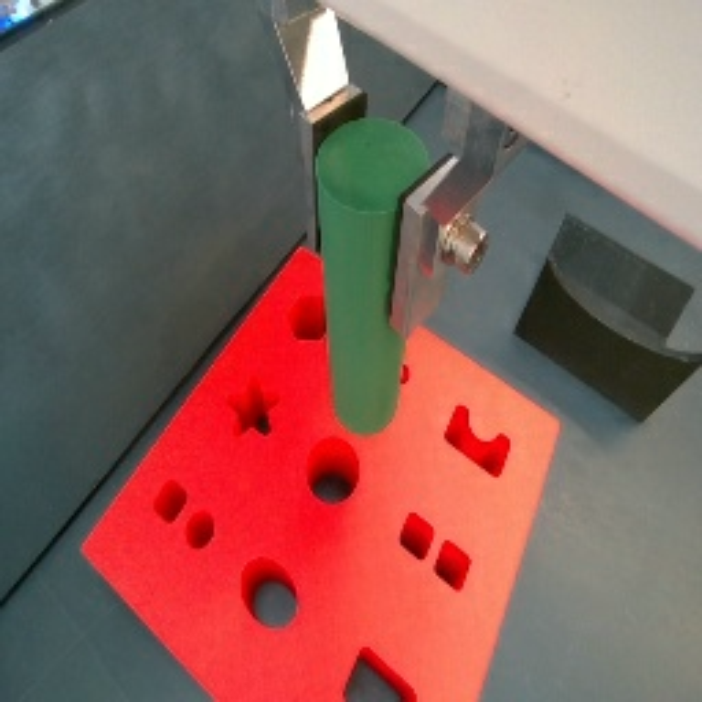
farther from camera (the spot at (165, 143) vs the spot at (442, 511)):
spot at (165, 143)
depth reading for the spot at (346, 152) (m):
0.127
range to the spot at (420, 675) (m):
0.236
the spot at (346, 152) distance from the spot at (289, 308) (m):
0.217
